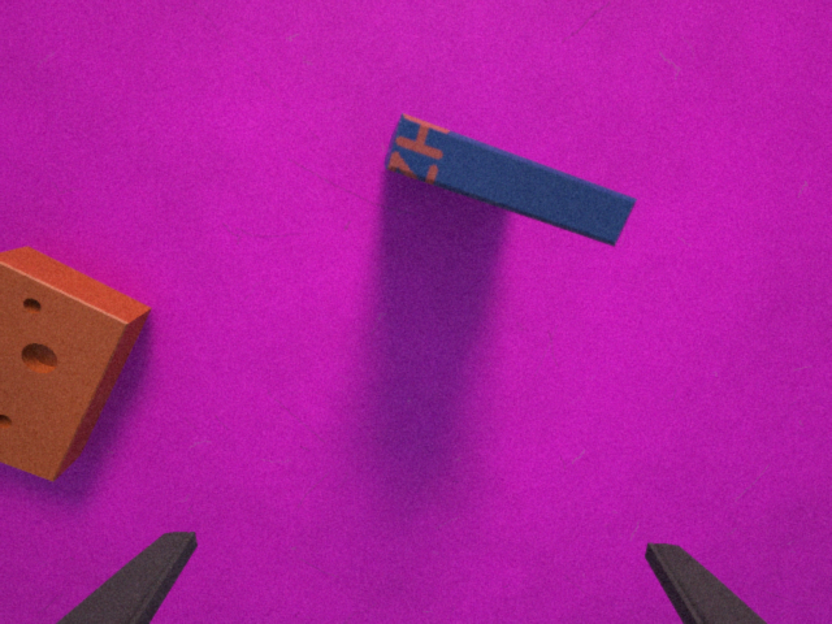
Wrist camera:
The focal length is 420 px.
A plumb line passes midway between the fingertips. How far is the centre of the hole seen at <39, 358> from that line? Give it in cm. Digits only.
12
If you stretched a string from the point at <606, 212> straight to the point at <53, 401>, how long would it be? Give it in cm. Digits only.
17
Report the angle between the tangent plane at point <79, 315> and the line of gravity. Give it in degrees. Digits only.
90
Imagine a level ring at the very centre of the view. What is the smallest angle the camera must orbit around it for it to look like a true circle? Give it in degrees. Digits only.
21
